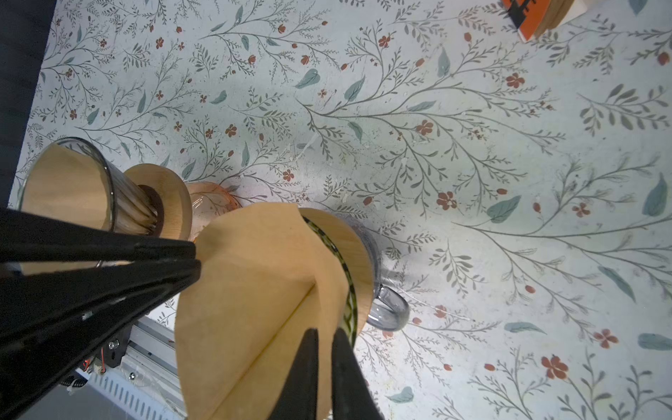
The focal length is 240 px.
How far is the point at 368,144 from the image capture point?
0.272 meters

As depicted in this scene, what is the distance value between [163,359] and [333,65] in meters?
0.429

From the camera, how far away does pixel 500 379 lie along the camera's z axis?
0.232 metres

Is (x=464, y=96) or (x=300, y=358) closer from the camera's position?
(x=300, y=358)

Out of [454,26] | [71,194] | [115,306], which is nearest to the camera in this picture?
[115,306]

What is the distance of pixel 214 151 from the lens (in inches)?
12.61

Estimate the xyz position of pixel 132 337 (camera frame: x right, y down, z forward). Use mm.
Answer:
(-298, 175, 339)

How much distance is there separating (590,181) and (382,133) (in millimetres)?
190

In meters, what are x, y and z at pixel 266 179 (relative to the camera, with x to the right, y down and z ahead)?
(-0.089, -0.036, 0.300)

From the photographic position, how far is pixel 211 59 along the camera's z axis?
32.9 cm

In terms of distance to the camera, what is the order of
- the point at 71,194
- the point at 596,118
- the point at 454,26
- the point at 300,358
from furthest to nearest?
the point at 454,26, the point at 596,118, the point at 71,194, the point at 300,358

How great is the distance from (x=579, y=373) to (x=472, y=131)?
0.220 m

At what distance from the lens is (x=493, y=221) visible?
240 millimetres

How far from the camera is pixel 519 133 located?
9.36 inches

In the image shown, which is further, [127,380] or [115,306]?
[127,380]

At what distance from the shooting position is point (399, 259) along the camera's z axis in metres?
0.258

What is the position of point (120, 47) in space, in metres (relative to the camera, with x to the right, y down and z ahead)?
(-0.357, -0.252, 0.374)

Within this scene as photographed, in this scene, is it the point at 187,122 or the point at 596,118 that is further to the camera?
the point at 187,122

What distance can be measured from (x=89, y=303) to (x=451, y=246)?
0.858ft

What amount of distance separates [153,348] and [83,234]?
0.343 meters

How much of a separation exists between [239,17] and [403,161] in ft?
0.967

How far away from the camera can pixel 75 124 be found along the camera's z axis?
0.392 meters

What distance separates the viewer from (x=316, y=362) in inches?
2.95
